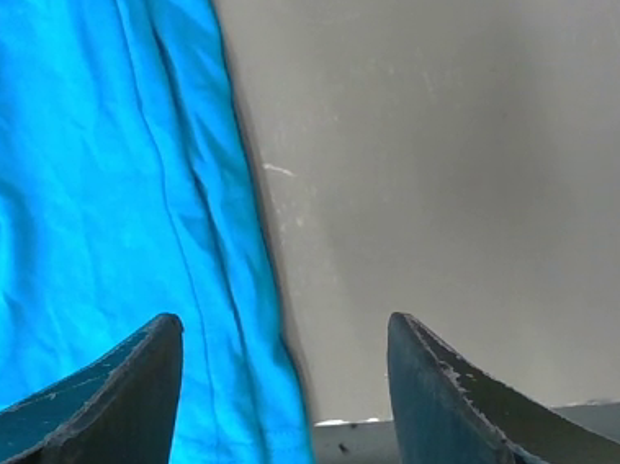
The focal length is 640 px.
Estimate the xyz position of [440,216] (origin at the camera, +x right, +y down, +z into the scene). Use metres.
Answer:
(0.039, -0.005, 0.192)

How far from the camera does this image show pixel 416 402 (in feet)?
0.381

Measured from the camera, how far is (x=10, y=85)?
23.0 centimetres

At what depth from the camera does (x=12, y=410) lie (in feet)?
0.290

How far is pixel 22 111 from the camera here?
0.231 meters

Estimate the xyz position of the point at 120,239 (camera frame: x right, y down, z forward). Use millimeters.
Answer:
(-68, 3, 228)

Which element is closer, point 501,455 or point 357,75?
point 501,455

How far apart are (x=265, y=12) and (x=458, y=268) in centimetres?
9.8

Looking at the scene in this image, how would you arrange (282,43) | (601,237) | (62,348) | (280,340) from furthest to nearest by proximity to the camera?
(62,348) > (280,340) > (282,43) > (601,237)

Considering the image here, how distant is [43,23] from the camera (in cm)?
21.9

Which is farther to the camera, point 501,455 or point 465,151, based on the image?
point 465,151

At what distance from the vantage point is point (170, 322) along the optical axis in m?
0.136

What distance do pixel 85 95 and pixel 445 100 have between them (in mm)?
117

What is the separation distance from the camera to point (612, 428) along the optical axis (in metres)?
0.188

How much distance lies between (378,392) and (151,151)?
110 mm

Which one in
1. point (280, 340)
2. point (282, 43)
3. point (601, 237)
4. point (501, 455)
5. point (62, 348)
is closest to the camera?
point (501, 455)

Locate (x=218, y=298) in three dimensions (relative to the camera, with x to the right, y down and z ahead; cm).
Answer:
(-3.1, 2.2, 21.6)

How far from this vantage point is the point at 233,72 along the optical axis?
0.679 ft

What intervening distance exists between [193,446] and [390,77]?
14.4 cm

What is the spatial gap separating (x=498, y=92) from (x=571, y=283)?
0.189 ft

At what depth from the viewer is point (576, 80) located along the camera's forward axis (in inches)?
6.64

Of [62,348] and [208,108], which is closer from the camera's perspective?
[208,108]

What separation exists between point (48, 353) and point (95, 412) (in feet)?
0.589
